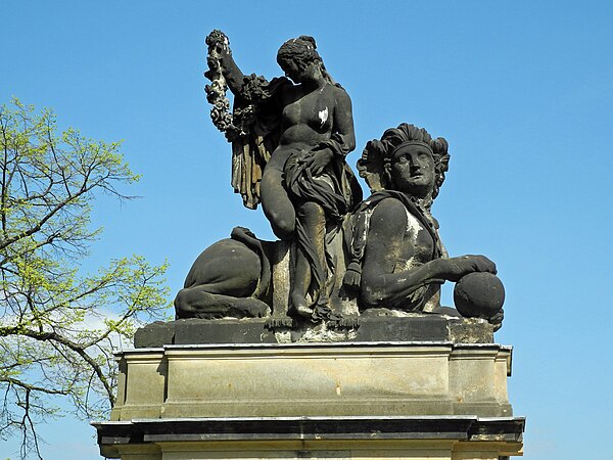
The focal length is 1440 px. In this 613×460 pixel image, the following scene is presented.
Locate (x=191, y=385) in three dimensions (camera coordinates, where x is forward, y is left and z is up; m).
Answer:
(14.24, 1.14, -1.54)

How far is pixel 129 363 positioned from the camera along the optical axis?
14.6m

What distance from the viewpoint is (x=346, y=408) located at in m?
13.9

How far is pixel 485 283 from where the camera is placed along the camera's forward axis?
14344 millimetres

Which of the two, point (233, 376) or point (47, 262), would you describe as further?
point (47, 262)

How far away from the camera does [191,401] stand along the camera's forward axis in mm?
14172

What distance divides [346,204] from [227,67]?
218cm

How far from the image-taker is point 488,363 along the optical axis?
14055 millimetres

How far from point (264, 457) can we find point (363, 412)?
104 centimetres

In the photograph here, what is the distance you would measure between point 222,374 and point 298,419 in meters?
1.04

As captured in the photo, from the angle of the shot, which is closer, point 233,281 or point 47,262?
point 233,281

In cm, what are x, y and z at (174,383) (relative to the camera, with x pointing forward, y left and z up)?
(1429, 131, -152)

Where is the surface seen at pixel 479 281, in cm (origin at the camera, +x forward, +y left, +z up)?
(1436, -172, -51)

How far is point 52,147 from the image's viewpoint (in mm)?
25750

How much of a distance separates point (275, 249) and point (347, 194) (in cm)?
98

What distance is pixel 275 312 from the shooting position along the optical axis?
14.8m

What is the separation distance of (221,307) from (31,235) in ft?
37.5

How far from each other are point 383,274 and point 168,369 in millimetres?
2369

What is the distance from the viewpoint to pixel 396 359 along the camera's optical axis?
14023 millimetres

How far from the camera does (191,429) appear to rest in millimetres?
13836
